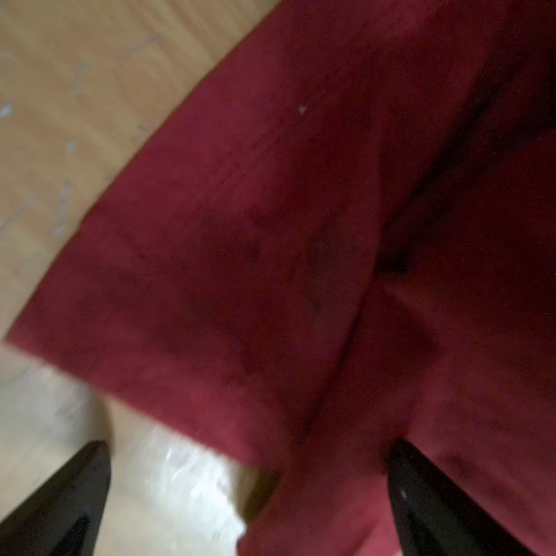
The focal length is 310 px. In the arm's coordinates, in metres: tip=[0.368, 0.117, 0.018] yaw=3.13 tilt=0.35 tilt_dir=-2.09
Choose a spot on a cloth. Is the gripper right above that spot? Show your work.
Cloth: at (315, 242)
Spot straight below the gripper: (228, 436)
Gap right in the image ≈ 0.026 m
Gap up in the image ≈ 0.060 m
Image right, in the arm's axes = (cos(yaw), sin(yaw)) = (cos(3.13), sin(3.13)) = (-1.000, 0.012)
Image up, in the arm's axes = (-sin(yaw), cos(yaw)) = (-0.012, -1.000)
Move = gap right · image right + gap up · image up = 0.026 · (-1.000, 0.012) + 0.060 · (-0.012, -1.000) = (-0.027, -0.060) m
Goal = tip + move = (0.368, 0.117) + (-0.027, -0.060) = (0.341, 0.057) m
Distance to move = √((-0.027)² + (-0.060)²) = 0.066 m
Lined up (within 0.02 m)? 0.066 ≥ 0.02, so no
